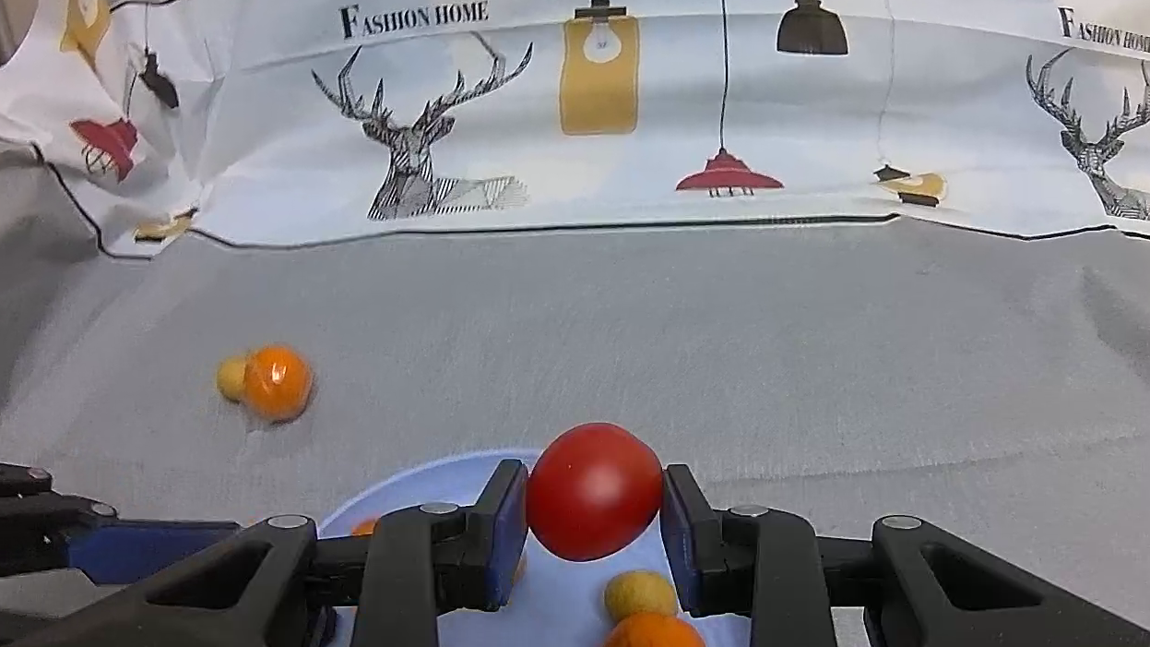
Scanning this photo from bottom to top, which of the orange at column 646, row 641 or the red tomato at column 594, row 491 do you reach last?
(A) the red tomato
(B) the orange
A
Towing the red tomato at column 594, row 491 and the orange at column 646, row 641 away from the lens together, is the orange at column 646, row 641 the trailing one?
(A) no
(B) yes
A
